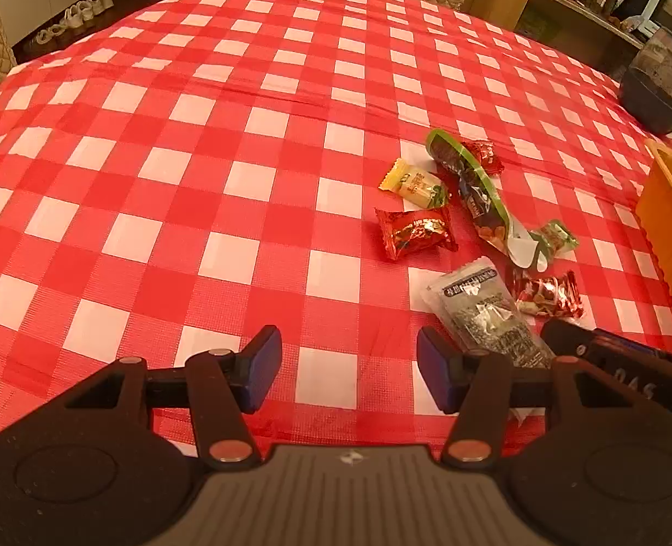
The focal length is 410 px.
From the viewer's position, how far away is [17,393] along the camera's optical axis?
0.14m

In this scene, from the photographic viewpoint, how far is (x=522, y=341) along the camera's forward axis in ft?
0.62

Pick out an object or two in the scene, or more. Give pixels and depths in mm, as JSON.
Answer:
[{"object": "silver packet", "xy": [490, 318], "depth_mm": 193}]

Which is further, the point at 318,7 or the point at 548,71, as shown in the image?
the point at 548,71

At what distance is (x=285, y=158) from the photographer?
25.1 cm

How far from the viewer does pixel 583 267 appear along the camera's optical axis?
25.9 centimetres

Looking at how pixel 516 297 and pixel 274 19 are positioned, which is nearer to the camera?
pixel 516 297

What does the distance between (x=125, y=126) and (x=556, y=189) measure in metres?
0.34

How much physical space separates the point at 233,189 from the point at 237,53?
0.17 metres

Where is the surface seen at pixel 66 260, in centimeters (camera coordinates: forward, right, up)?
(18.0, -14.1, 0.3)

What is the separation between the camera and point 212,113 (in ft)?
0.85

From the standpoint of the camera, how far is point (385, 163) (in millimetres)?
269

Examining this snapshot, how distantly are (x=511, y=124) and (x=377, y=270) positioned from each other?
23.5 cm

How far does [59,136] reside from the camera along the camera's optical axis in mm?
221

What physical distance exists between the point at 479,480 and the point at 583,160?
15.48 inches

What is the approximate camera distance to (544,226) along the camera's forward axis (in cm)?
25.7

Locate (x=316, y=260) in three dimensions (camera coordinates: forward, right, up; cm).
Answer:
(21.6, -1.1, 0.7)

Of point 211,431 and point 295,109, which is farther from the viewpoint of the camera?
point 295,109
